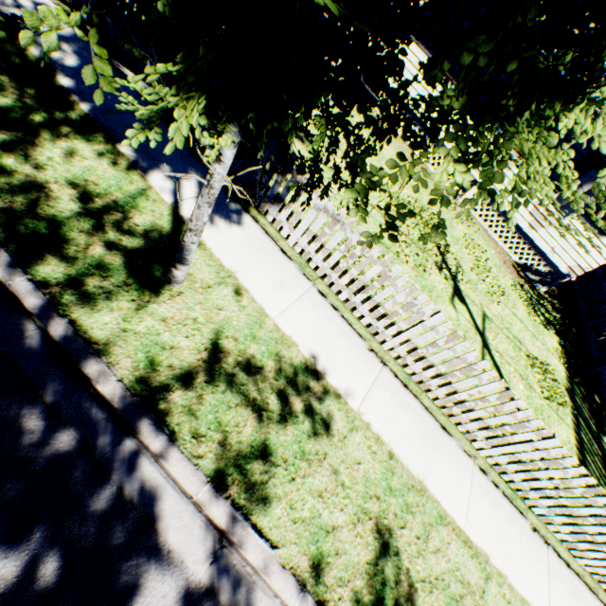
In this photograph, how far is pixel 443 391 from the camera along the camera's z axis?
513 centimetres

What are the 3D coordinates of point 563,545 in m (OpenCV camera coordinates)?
(4.59, 4.27, 5.33)

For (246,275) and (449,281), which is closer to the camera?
(246,275)

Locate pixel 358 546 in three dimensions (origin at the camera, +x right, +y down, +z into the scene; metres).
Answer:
(0.62, 2.71, 3.37)

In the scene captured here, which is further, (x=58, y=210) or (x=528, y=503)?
(x=528, y=503)

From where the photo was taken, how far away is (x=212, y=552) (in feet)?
9.10

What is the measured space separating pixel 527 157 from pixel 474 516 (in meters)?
4.98

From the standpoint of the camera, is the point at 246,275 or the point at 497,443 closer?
the point at 246,275

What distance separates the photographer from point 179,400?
3.15m

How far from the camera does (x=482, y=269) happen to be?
403 inches

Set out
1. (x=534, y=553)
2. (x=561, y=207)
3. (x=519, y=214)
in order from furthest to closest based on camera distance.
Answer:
(x=561, y=207) > (x=519, y=214) > (x=534, y=553)

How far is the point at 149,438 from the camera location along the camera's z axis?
9.34 ft

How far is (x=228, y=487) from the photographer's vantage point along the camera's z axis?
299 centimetres

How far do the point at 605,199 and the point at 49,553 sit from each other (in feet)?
51.1

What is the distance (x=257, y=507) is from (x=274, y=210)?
14.0 ft

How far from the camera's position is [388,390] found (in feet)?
15.9

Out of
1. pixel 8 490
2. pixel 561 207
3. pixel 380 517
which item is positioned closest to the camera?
pixel 8 490

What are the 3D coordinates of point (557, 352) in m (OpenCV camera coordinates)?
(8.42, 1.65, 10.04)

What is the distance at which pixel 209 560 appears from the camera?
2.74m

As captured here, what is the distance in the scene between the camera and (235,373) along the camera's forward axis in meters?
3.62

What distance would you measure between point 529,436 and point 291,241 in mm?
4918

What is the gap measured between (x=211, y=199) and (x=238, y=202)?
2547 millimetres

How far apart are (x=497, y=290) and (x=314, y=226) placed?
317 inches
